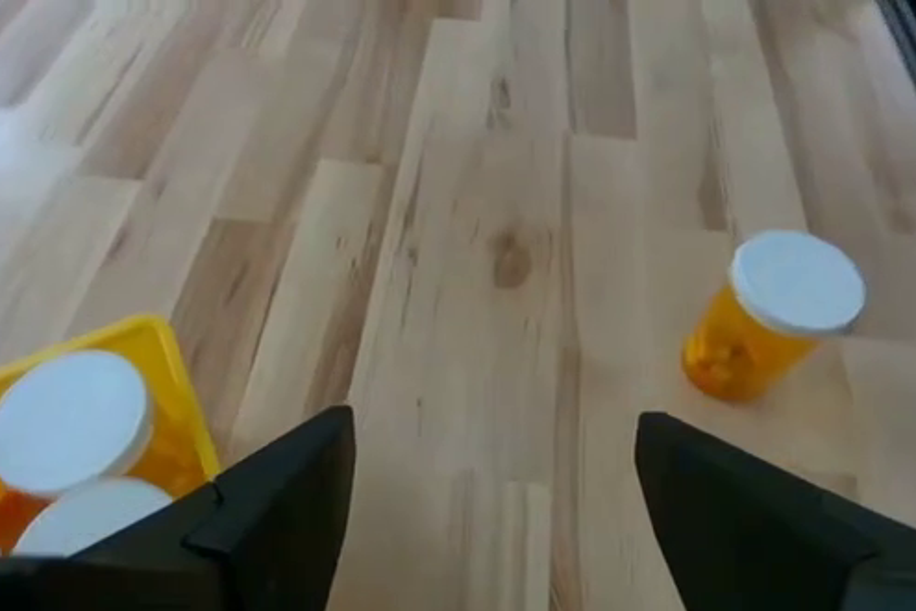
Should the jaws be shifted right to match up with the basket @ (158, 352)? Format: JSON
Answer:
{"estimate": false}
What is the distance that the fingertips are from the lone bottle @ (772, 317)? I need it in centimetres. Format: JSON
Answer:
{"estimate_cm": 14.7}
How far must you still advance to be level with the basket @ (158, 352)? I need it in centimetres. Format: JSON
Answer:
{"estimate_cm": 9.3}
